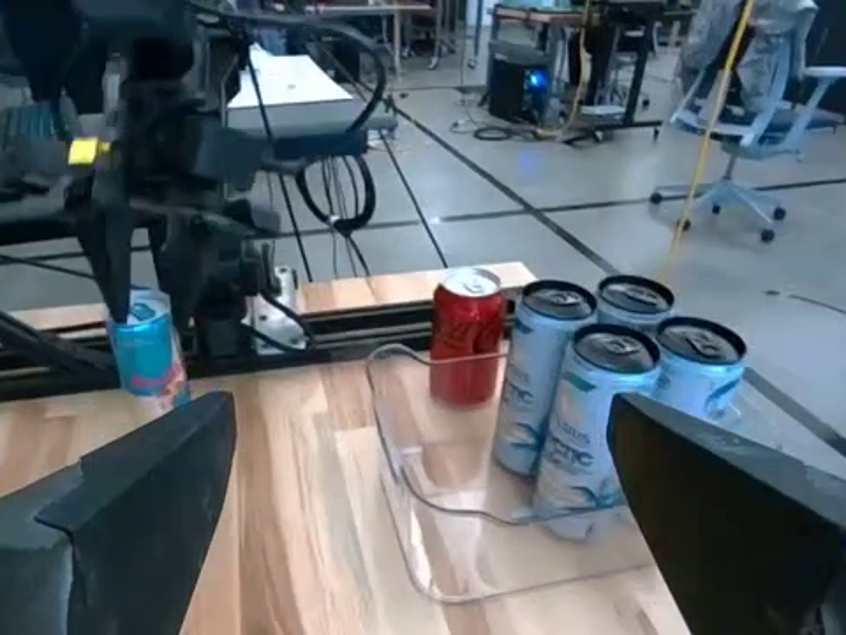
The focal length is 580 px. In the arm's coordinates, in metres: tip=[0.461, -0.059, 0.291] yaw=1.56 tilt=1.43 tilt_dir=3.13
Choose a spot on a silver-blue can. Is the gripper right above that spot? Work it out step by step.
Silver-blue can: pixel (702, 344)
Spot straight below the gripper: below the image
Gap right in the image ≈ 0.202 m
Gap up in the image ≈ 0.225 m
Image right, in the arm's axes = (cos(yaw), sin(yaw)) = (cos(1.56), sin(1.56)) = (0.011, 1.000)
Image up, in the arm's axes = (-sin(yaw), cos(yaw)) = (-1.000, 0.011)
Move = gap right × image right + gap up × image up = 0.202 × (0.011, 1.000) + 0.225 × (-1.000, 0.011) = (-0.223, 0.204) m
Goal = tip + move = (0.461, -0.059) + (-0.223, 0.204) = (0.238, 0.145) m
Length of the move = √((-0.223)² + 0.204²) = 0.302 m
Lined up (within 0.02 m)? 0.302 ≥ 0.02, so no
